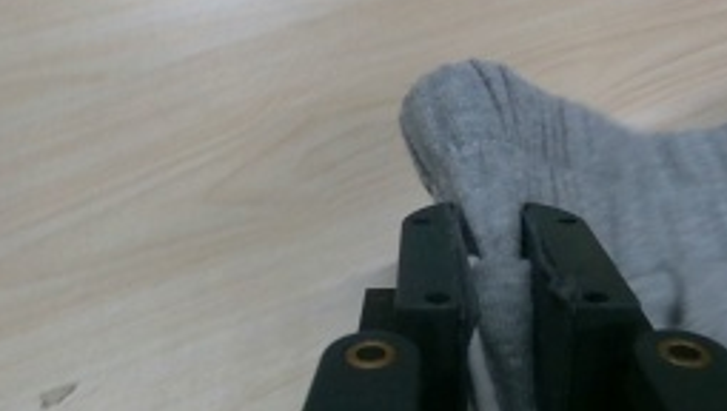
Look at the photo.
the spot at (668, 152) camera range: 18cm
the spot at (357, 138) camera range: 19cm
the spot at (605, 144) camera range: 18cm
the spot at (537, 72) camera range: 20cm
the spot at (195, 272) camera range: 18cm
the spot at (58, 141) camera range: 19cm
